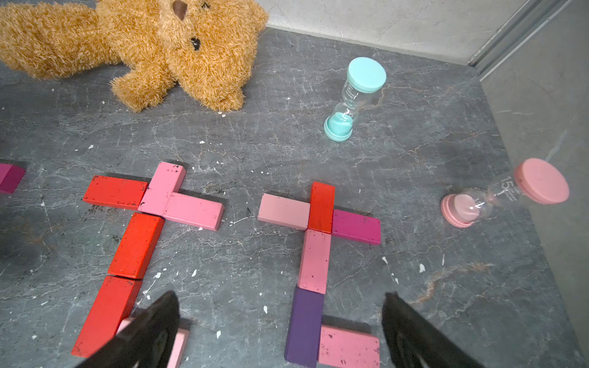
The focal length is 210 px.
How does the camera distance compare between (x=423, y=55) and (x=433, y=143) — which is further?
(x=423, y=55)

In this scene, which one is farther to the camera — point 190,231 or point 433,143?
point 433,143

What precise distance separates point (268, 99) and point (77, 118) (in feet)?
0.863

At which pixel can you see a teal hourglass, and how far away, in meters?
(351,95), 0.245 meters

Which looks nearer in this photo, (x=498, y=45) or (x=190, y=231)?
(x=190, y=231)

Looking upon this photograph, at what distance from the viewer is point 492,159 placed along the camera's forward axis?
1.087 feet

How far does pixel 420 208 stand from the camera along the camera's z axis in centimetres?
28.4

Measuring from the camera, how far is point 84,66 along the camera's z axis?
28.1 centimetres

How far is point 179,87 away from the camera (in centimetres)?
31.6

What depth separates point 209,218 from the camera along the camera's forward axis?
0.235m

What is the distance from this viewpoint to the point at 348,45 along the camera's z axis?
1.309ft

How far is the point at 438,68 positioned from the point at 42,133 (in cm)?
64.8

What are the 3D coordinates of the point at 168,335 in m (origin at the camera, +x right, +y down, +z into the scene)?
(-0.048, 0.059, 0.086)

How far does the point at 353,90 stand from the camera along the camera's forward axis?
0.236 m

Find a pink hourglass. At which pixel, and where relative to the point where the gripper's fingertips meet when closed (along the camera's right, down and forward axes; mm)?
(496, 195), offset (232, -40, 130)

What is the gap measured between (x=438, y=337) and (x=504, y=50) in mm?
571

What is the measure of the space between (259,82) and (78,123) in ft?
0.837

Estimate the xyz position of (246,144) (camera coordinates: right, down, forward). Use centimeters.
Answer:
(-5.3, -5.3, 29.2)

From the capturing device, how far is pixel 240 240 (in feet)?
0.797
